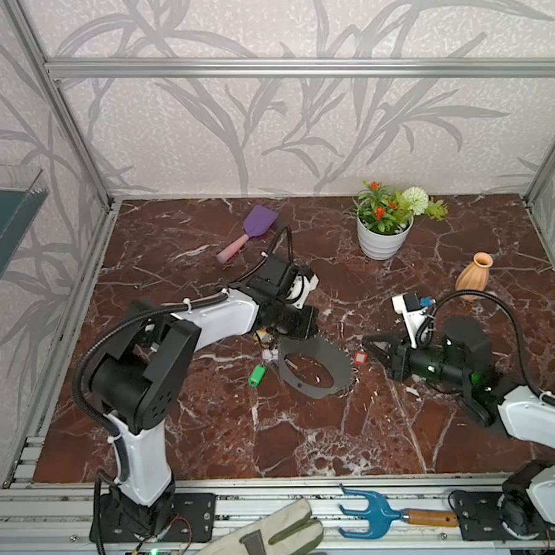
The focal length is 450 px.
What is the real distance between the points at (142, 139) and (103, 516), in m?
0.809
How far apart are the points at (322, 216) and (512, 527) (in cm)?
75.7
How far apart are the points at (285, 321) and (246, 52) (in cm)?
57.1
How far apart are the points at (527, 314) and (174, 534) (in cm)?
82.9
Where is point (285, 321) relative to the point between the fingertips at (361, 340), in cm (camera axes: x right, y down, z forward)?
-14.1, -3.5, -0.2
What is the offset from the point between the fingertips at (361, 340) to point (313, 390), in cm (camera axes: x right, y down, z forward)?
-8.8, 11.6, 6.6
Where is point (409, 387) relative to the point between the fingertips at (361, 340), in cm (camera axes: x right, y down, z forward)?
10.4, 11.0, 6.7
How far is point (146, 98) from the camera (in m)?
1.038
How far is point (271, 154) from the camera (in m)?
1.161
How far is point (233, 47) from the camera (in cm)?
94.7
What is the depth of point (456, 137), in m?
1.135
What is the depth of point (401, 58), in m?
0.970
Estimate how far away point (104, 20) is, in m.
0.900
